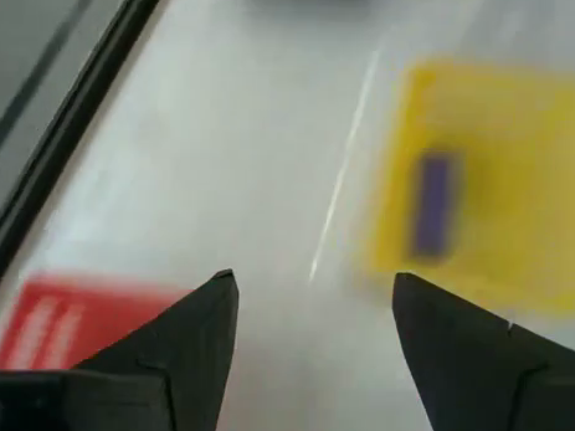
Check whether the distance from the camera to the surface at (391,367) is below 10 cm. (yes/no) no
